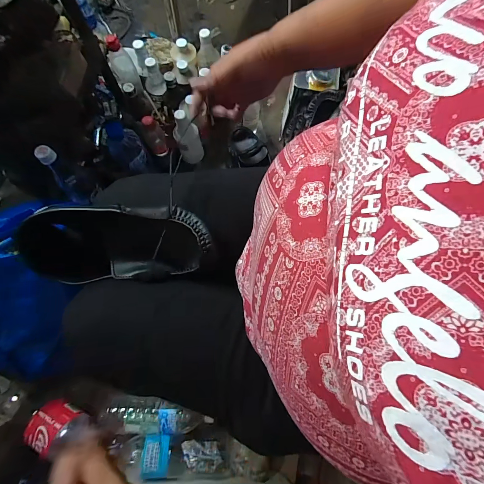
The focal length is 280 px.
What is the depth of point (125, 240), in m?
0.289
